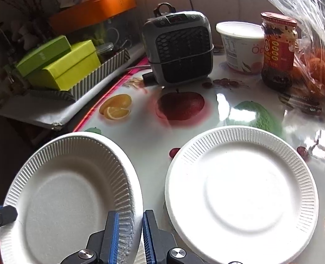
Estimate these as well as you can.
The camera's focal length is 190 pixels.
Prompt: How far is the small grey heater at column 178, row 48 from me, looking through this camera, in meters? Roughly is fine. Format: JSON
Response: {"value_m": 0.30}

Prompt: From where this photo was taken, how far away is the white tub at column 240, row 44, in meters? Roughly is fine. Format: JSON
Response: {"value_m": 0.32}

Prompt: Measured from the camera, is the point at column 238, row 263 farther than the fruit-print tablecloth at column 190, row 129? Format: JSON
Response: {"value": false}

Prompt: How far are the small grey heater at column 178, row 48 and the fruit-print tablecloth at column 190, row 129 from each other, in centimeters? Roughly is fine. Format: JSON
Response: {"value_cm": 14}

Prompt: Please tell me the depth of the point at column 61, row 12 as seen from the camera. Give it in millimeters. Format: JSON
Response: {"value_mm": 483}

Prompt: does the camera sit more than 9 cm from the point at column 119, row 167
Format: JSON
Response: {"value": true}

